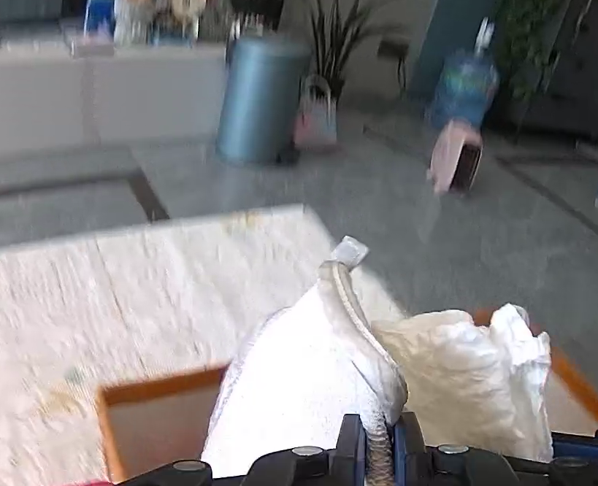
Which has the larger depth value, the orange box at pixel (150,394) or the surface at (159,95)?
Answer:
surface at (159,95)
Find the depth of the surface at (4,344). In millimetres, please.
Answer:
381
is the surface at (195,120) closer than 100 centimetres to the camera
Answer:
Nope
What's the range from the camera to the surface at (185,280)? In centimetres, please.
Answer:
49.8
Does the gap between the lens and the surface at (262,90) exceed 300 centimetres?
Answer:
Nope
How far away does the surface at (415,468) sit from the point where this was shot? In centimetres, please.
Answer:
9.9
